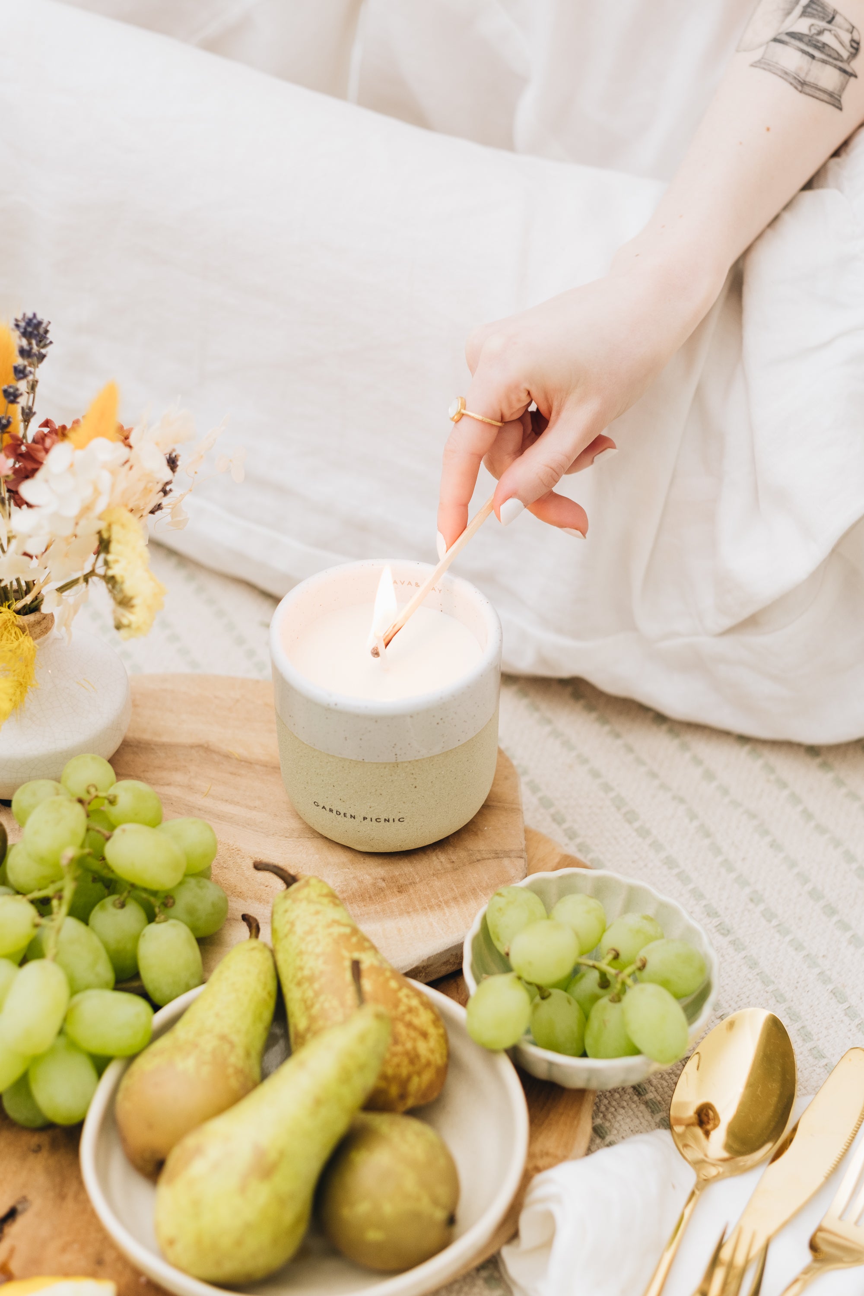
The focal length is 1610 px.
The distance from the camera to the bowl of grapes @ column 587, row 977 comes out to 627 mm.
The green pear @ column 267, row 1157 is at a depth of 515 mm.
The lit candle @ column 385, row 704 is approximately 93 mm in width.
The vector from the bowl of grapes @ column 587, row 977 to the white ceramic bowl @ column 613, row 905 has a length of 57 mm.
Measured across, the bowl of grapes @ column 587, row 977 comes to 95 mm.
